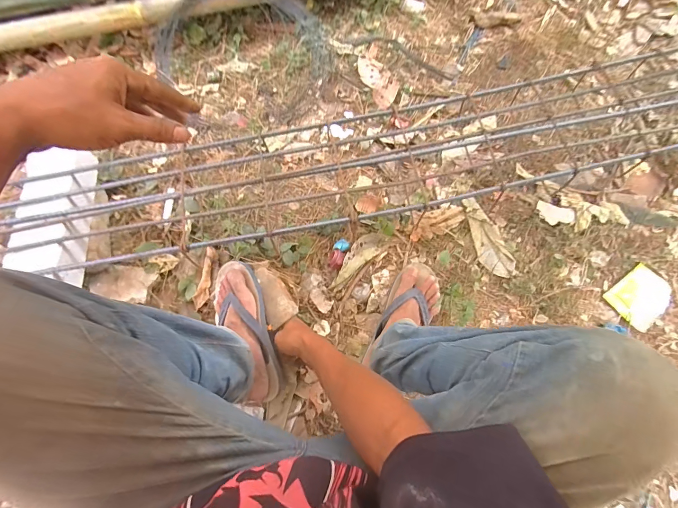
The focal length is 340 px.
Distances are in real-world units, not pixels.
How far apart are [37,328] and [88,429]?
100 mm

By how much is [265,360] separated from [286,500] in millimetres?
355

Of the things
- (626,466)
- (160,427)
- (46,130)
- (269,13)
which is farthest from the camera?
(269,13)

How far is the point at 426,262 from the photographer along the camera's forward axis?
790mm

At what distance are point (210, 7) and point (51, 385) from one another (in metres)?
0.975

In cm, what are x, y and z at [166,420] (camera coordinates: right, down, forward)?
(-17.2, 16.7, 34.1)

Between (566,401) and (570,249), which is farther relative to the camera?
(570,249)

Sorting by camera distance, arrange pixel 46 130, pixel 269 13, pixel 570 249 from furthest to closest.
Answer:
pixel 269 13
pixel 570 249
pixel 46 130

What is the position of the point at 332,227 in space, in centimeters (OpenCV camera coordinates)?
(-1.6, -6.2, 78.6)

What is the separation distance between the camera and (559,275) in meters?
0.780

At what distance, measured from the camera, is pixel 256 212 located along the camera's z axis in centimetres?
79.3

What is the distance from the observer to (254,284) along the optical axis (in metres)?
0.658

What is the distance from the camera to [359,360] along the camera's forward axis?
2.370 ft

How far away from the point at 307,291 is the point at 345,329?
0.384ft

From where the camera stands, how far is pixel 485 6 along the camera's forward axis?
3.186 feet

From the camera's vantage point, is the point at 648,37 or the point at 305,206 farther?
the point at 648,37

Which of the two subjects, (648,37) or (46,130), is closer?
(46,130)

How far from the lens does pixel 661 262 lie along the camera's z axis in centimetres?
78.4

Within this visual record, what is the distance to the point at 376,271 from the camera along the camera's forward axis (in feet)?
2.569

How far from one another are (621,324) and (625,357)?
0.564 m

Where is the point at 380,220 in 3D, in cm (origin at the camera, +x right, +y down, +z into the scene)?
(9.6, -7.8, 78.7)

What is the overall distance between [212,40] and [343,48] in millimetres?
364

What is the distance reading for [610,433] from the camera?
27.1cm
